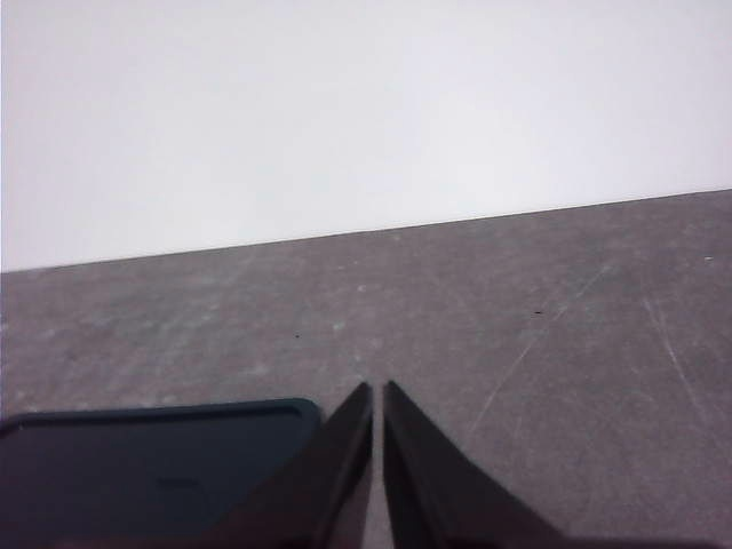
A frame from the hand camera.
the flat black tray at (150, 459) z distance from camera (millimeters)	349
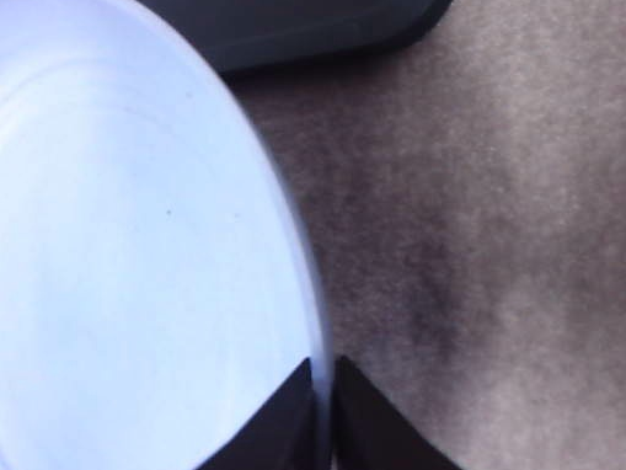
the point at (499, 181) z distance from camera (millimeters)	150
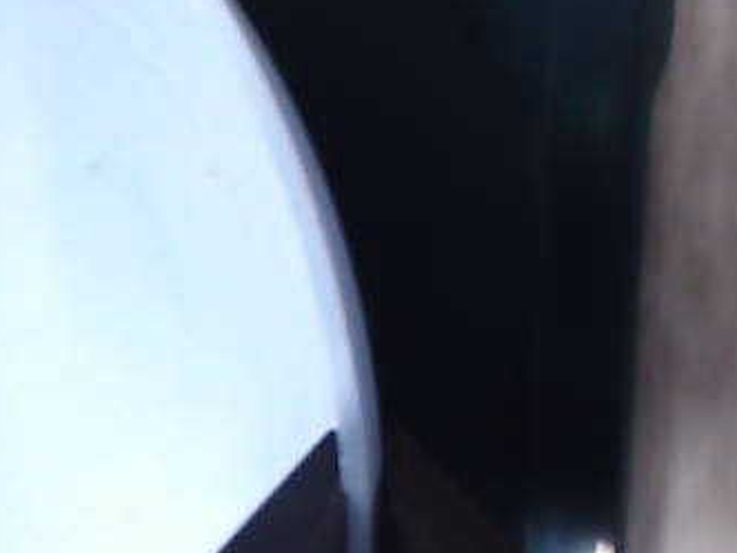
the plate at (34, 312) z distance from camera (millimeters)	164
